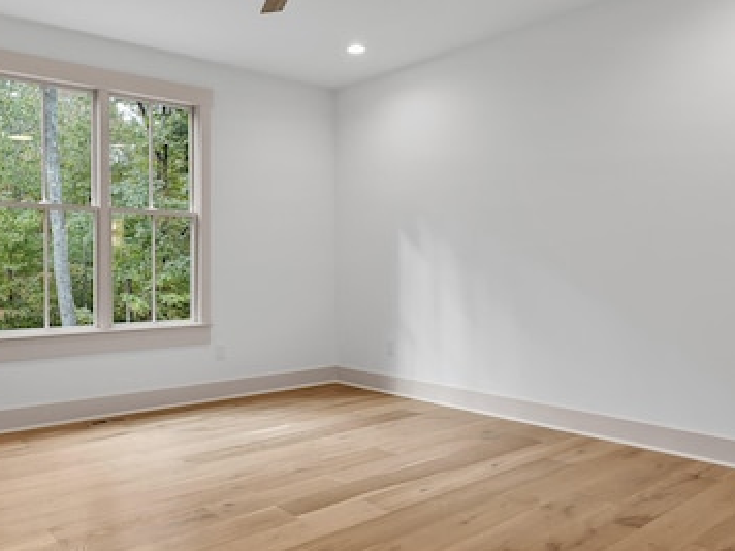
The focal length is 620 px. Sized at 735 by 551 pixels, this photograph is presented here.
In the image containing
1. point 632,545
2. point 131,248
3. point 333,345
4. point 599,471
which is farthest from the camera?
point 333,345

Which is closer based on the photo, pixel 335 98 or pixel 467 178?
pixel 467 178

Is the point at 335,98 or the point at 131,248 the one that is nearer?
the point at 131,248

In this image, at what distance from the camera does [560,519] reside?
278 cm

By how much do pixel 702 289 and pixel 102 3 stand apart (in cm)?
397

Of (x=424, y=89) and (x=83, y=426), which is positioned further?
(x=424, y=89)

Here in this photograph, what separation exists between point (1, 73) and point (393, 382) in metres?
3.77

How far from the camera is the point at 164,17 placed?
13.1 ft

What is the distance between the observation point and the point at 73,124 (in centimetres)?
432

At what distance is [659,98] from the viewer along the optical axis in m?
3.92

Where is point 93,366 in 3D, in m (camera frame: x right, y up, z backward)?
(-1.98, -0.66, -4.30)

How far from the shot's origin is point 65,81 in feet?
13.6

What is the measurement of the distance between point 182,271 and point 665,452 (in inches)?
141

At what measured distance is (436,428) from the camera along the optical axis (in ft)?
13.9

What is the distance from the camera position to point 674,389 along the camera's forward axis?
3.86 metres

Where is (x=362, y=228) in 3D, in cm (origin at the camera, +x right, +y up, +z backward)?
(-7, 43, -566)

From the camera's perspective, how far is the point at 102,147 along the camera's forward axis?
172 inches

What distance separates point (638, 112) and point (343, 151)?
102 inches

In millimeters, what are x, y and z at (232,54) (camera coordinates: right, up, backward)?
(-1078, 1741, -4812)

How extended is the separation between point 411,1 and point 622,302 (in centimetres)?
230

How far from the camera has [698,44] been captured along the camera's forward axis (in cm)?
376

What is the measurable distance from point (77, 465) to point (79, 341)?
120cm

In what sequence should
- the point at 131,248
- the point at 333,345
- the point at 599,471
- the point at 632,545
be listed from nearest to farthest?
the point at 632,545
the point at 599,471
the point at 131,248
the point at 333,345
